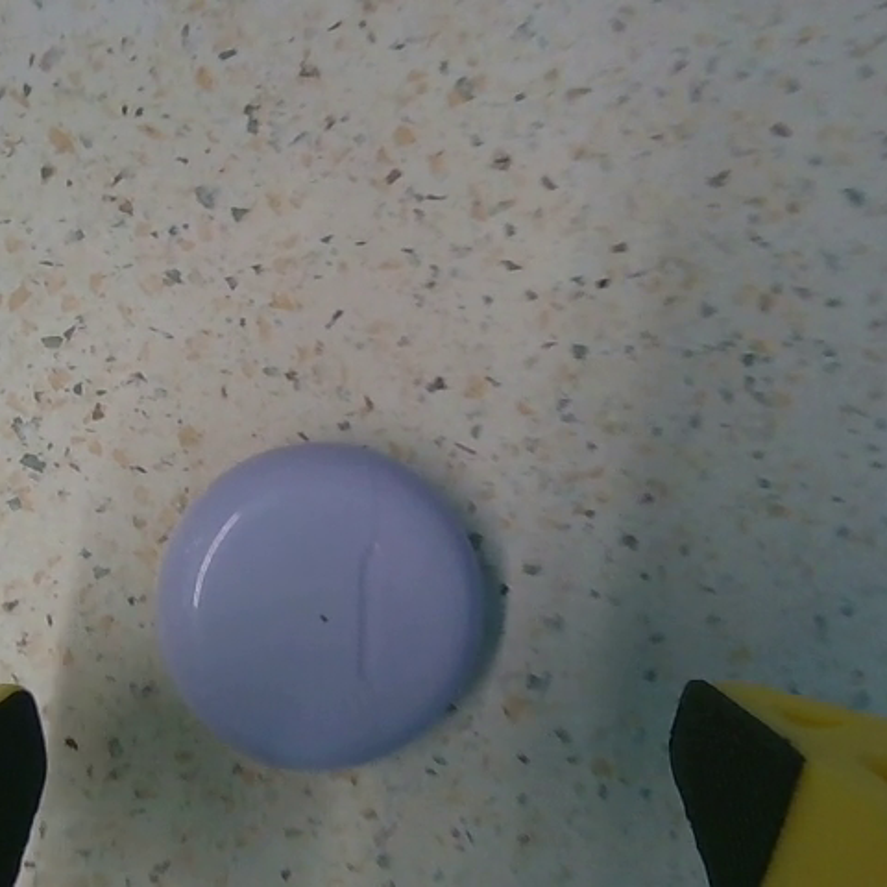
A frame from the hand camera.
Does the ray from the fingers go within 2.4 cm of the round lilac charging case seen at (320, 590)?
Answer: yes
